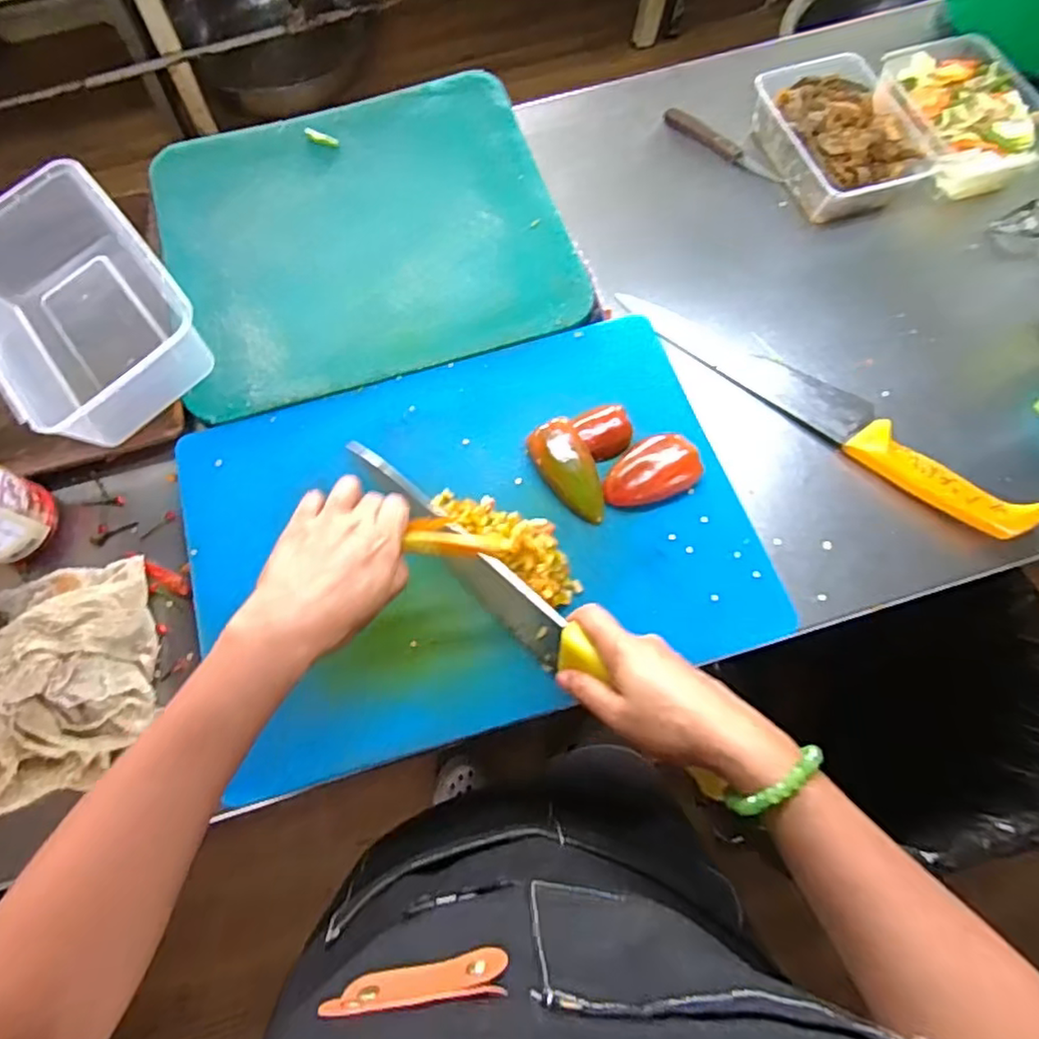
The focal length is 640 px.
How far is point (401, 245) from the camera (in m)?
0.63
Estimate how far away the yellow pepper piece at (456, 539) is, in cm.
44.1
